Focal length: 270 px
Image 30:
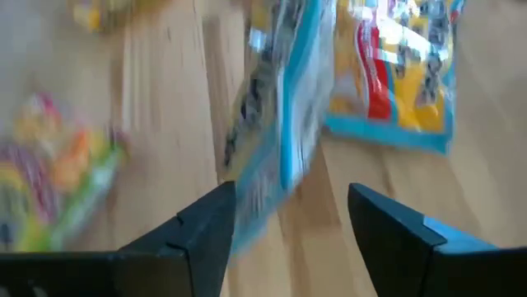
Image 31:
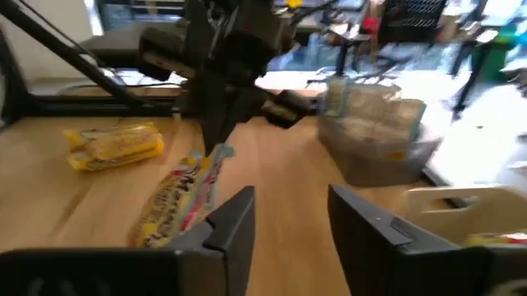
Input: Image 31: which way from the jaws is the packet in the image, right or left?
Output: Left.
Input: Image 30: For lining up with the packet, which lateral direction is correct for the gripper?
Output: Right.
